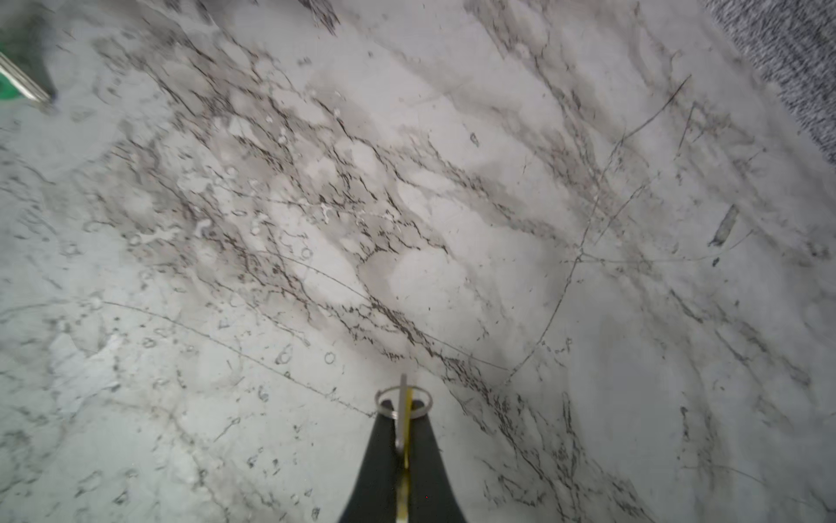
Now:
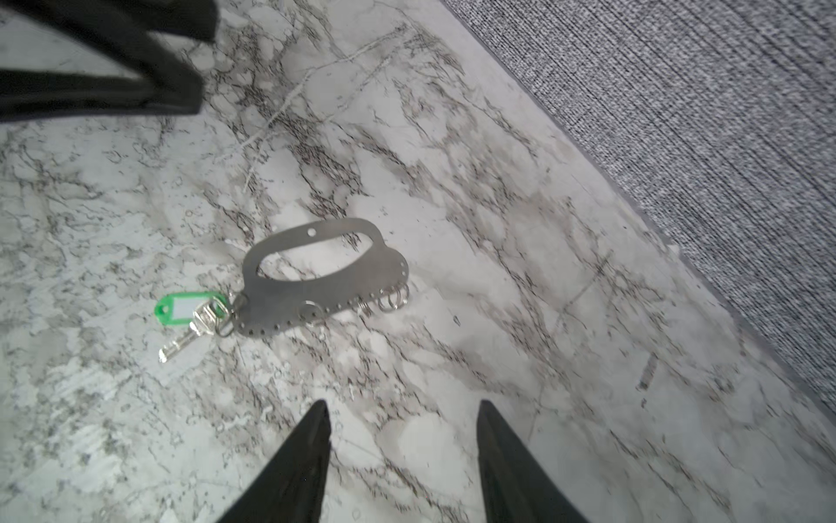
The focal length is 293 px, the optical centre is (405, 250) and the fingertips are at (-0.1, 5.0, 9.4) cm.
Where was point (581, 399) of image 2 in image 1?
[636, 249]
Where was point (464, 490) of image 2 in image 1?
[477, 343]
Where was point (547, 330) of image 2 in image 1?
[597, 164]
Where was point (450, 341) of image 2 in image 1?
[465, 164]
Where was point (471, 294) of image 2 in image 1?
[496, 109]
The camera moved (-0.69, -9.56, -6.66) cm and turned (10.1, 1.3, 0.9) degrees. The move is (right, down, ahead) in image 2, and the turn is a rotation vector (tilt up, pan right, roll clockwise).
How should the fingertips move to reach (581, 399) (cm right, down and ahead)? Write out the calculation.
In image 1: (636, 249)
Lens distortion: small, but non-square pixels can throw off triangulation
Depth ≈ 27.1 cm
Right of the camera ≈ 16.3 cm
Down from the camera ≈ 12.9 cm
From the fingertips = (right, down, depth) - fingertips = (16.3, 12.9, 27.1) - (-0.1, 5.0, 9.4) = (16.4, 7.9, 17.7) cm
Between the fingers? no
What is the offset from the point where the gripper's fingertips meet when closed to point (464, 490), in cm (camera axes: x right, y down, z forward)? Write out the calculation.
In image 1: (477, 343)
Lens distortion: small, but non-square pixels can throw off triangulation
Depth ≈ 22.6 cm
Right of the camera ≈ 4.6 cm
Down from the camera ≈ 17.4 cm
From the fingertips = (right, down, depth) - fingertips = (4.6, 17.4, 22.6) - (-0.1, 5.0, 9.4) = (4.7, 12.4, 13.2) cm
Between the fingers? no
